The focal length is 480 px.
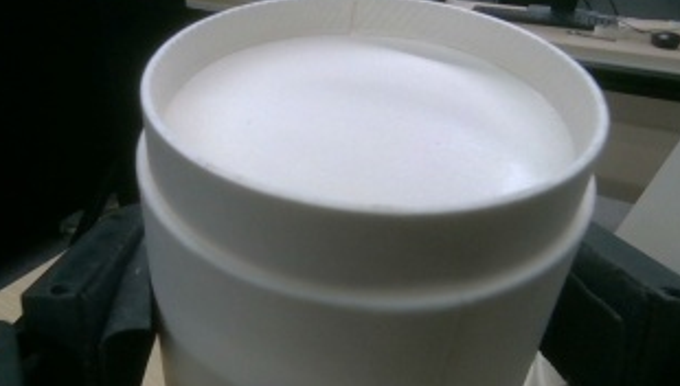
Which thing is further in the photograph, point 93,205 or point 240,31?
point 93,205

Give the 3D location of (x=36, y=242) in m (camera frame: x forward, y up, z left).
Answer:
(1.296, -0.143, 0.879)

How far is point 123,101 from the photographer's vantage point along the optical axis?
4.353ft

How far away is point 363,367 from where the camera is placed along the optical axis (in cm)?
5.6

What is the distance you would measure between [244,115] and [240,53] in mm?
19

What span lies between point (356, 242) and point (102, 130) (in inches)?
58.44

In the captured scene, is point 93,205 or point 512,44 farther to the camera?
point 93,205

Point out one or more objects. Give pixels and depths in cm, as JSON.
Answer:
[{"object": "upside-down white cup", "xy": [367, 229], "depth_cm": 4.7}]

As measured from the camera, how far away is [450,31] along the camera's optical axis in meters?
0.090

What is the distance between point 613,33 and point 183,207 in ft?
5.373

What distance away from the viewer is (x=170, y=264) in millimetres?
59

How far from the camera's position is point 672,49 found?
1331 millimetres

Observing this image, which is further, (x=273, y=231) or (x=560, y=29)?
(x=560, y=29)

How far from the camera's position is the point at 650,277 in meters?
0.074

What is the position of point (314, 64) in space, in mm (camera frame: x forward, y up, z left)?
(84, 23, 5)

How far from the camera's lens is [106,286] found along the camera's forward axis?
2.68 inches

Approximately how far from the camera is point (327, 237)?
48 millimetres

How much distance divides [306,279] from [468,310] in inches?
0.72
